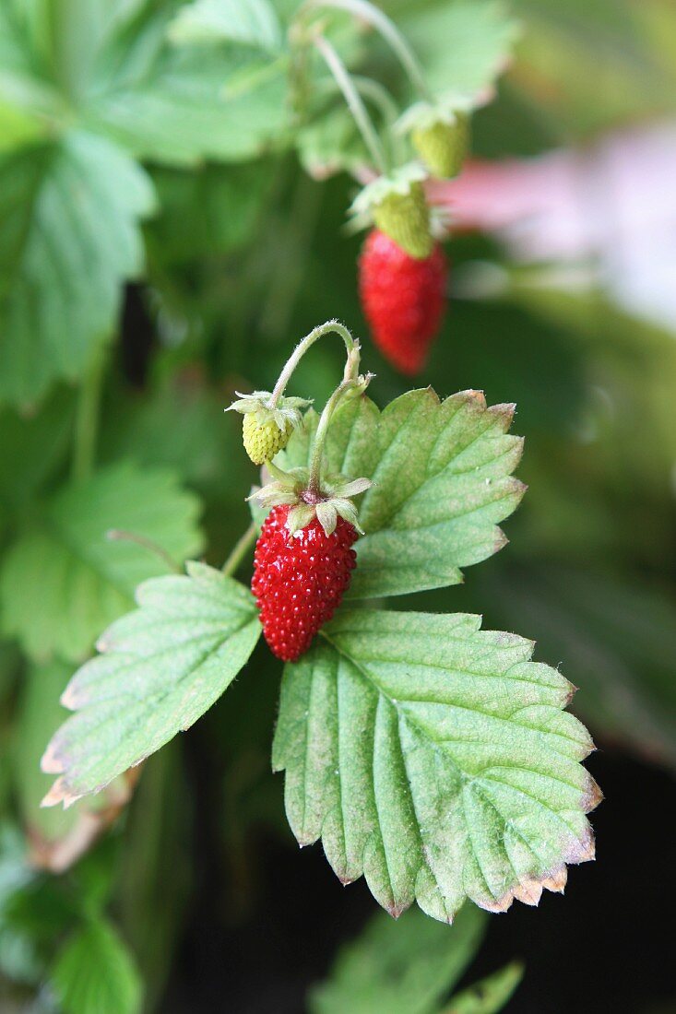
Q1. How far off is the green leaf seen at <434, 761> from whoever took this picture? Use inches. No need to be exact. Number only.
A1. 7

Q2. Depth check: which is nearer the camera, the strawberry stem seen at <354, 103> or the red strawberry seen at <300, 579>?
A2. red strawberry

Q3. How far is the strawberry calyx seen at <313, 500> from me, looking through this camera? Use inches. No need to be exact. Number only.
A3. 7

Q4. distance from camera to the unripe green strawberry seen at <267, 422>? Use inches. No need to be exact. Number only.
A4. 6

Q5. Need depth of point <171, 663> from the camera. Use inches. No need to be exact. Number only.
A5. 7

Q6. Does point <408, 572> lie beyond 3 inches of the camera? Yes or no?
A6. Yes

